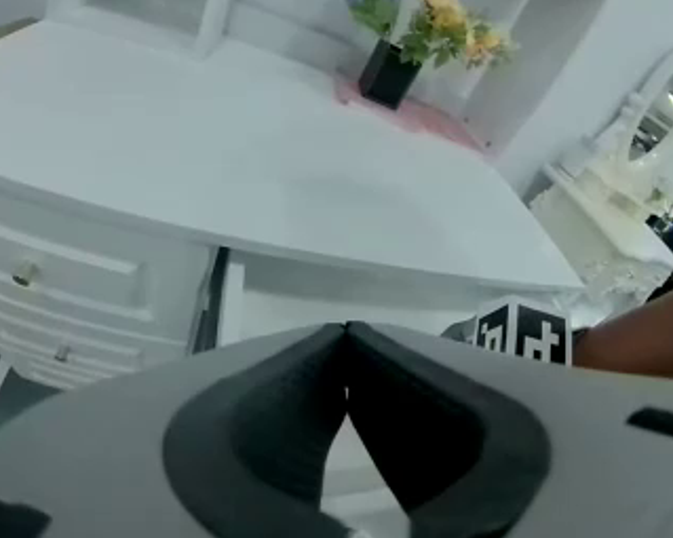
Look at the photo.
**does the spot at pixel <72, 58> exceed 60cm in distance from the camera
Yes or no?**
no

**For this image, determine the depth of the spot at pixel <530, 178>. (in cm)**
111cm

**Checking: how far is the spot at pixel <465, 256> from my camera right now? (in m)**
0.41m

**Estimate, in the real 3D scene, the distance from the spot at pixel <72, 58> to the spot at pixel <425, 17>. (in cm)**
56cm

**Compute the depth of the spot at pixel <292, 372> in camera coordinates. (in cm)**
9cm

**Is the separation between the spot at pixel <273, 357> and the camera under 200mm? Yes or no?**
yes

